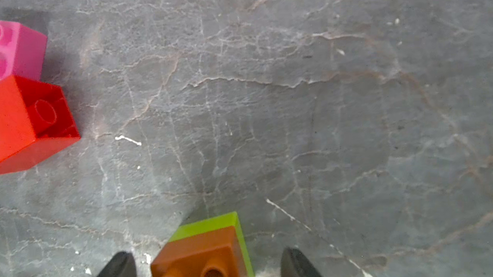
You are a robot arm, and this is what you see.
If this shot were printed on clear film and looked at from the front, would the small orange studded plastic brick near (198,270) appear on the left or right of the lego near (15,126)?
right
Which word wrongly describes where the lego near (15,126) is relative to the small orange studded plastic brick near (198,270), left or right?
right
